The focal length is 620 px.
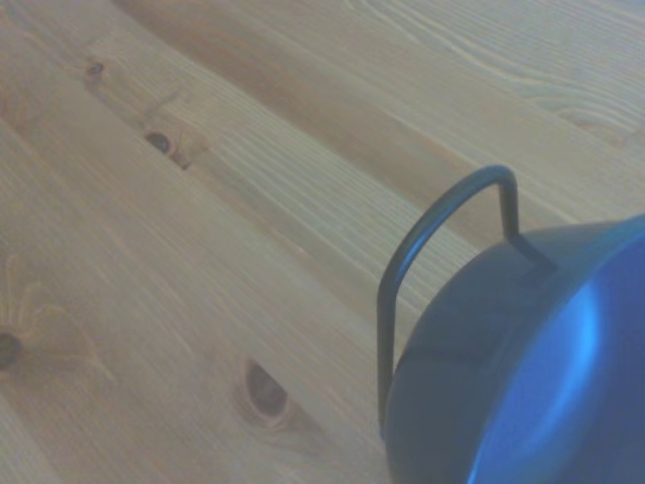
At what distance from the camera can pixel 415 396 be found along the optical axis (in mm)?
157

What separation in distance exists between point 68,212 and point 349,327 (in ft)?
0.554

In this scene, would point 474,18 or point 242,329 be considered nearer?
point 242,329

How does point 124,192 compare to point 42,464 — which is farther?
point 124,192

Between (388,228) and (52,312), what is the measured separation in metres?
0.169

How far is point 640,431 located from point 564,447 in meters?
0.025

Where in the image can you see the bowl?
(524, 373)

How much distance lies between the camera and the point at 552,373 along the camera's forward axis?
0.213m

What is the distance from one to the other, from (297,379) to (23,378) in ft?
0.431

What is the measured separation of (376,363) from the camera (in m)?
0.262

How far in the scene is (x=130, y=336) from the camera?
0.291 metres

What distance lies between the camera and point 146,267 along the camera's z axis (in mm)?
308

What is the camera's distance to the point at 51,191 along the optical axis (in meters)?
0.344

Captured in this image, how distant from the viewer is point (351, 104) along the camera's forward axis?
1.093ft

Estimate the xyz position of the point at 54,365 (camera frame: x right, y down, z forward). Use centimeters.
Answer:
(-12.4, 5.6, 29.2)

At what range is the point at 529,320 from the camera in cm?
13.8

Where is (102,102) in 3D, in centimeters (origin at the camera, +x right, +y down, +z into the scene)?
(-12.9, -8.5, 37.0)

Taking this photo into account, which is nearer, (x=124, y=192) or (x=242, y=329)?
(x=242, y=329)
